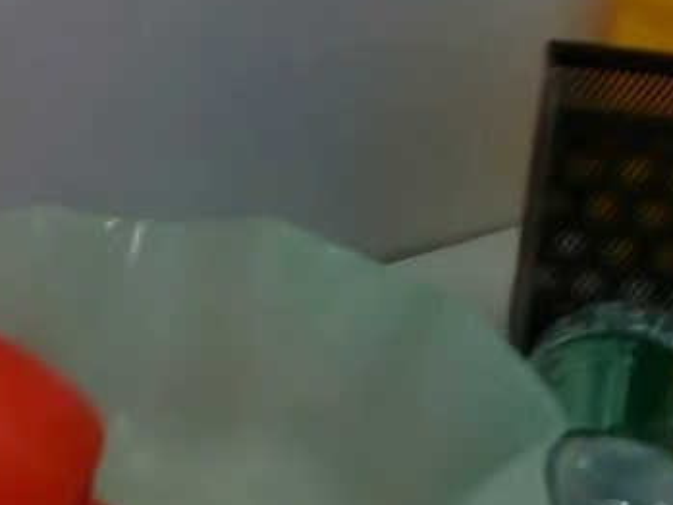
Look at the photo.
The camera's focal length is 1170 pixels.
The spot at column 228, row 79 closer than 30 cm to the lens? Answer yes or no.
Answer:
no
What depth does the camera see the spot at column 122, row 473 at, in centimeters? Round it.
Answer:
34 cm
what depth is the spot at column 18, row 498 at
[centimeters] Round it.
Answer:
26 cm
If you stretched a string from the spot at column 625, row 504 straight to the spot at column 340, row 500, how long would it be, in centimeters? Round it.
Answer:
9 cm
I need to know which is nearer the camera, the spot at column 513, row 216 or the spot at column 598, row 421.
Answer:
the spot at column 598, row 421
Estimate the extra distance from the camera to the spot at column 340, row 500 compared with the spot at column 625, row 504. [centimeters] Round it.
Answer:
7 cm
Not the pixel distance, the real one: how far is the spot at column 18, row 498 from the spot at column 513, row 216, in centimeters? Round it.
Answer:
31 cm
